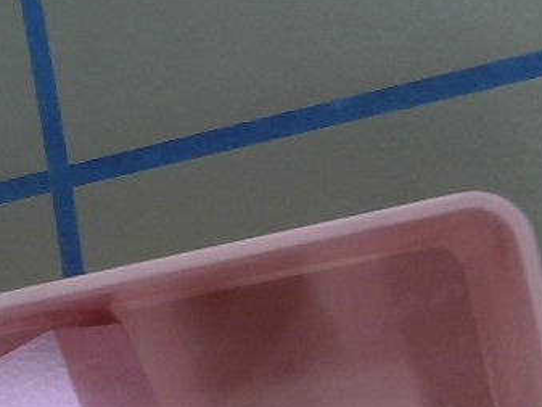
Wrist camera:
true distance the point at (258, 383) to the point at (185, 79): 13 centimeters
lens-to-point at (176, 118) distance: 32 centimeters
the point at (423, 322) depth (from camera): 29 centimeters
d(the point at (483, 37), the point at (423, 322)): 11 centimeters
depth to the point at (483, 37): 30 centimeters
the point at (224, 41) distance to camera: 31 centimeters
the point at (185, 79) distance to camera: 32 centimeters
